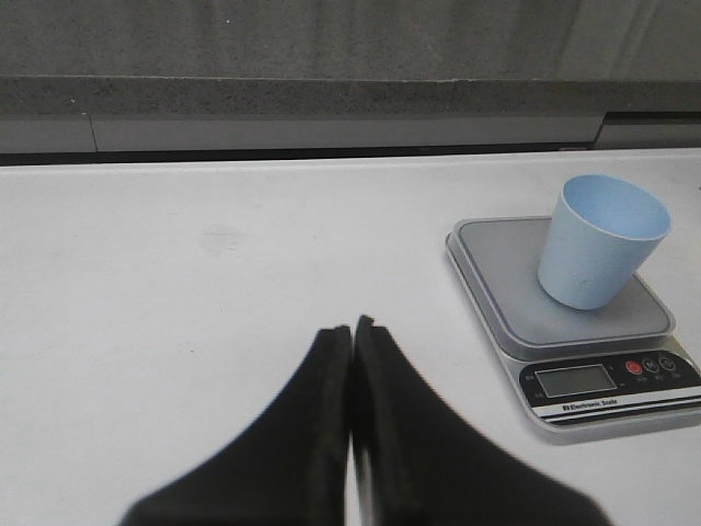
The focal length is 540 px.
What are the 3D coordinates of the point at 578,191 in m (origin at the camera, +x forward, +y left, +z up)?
(0.406, -0.170, 0.037)

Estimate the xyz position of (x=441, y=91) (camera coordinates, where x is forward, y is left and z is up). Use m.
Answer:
(0.551, -0.092, 0.152)

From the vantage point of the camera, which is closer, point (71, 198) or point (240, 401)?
point (240, 401)

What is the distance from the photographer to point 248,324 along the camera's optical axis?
1.346 ft

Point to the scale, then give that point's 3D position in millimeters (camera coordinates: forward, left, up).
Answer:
[515,269], at (439, -133, -23)

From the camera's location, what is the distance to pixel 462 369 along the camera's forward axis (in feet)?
1.309

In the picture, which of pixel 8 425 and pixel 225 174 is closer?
pixel 8 425

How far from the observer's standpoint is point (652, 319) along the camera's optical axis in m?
0.415

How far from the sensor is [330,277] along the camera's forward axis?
1.502 ft

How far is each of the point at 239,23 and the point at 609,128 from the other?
0.455 metres

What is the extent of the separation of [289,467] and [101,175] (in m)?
0.533

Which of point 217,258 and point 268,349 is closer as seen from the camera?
point 268,349

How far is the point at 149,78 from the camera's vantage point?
0.496 metres

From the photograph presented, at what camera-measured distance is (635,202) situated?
397mm

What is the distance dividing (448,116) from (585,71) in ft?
0.540

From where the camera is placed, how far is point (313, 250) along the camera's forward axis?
482 millimetres

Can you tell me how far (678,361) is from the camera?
406 mm

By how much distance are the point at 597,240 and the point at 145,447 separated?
317 mm
